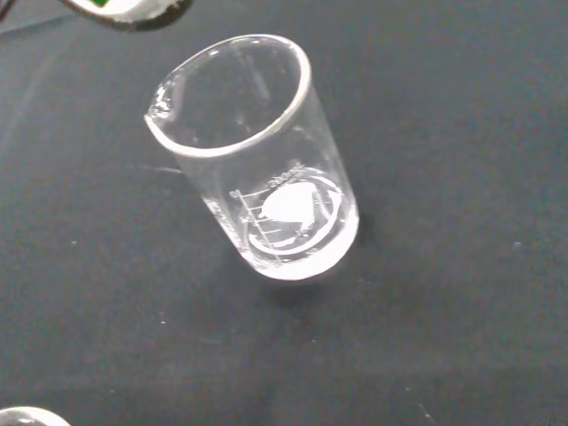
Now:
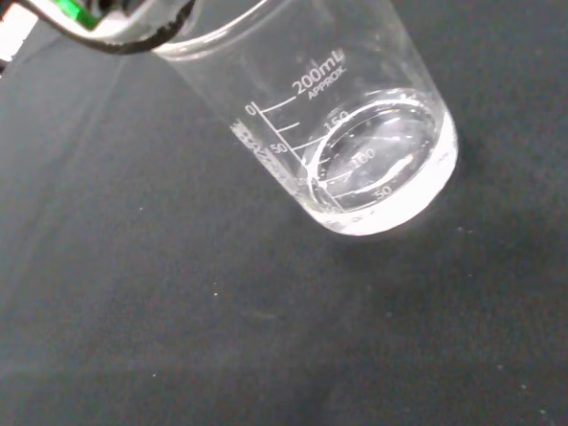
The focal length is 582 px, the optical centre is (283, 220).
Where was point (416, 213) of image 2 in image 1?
[329, 267]
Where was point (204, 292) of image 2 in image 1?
[152, 321]
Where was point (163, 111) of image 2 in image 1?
[84, 150]
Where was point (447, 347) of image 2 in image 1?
[357, 365]
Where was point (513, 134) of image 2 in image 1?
[395, 214]
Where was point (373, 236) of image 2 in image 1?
[297, 282]
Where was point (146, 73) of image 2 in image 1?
[60, 109]
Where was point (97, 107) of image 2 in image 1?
[4, 135]
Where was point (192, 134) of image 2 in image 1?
[121, 177]
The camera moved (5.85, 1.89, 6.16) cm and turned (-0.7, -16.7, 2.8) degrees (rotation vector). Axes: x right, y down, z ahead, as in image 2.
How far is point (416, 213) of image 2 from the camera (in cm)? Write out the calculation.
Same point in image 1: (329, 267)
Lens distortion: small
Without the rotation = (329, 267) rotated by (0.7, 16.7, -2.8) degrees = (511, 256)
Disparity in x = 511 - 416 = 95 px
Pixels from centre = 511 - 283 = 228 px
Depth = (focal length * move right - pixels from centre * move ahead) / disparity = (582 * 5.85 - 228 * 6.16) / 95 = (3404.7 - 1404.48) / 95 = 2000.22 / 95 = 21.1 cm
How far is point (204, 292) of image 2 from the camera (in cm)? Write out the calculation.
Same point in image 1: (152, 321)
Lens distortion: small
Without the rotation = (152, 321) rotated by (0.7, 16.7, -2.8) degrees = (329, 314)
Disparity in x = 329 - 204 = 125 px
Pixels from centre = 329 - 283 = 46 px
Depth = (focal length * move right - pixels from centre * move ahead) / disparity = (582 * 5.85 - 46 * 6.16) / 125 = (3404.7 - 283.36) / 125 = 3121.34 / 125 = 25.0 cm
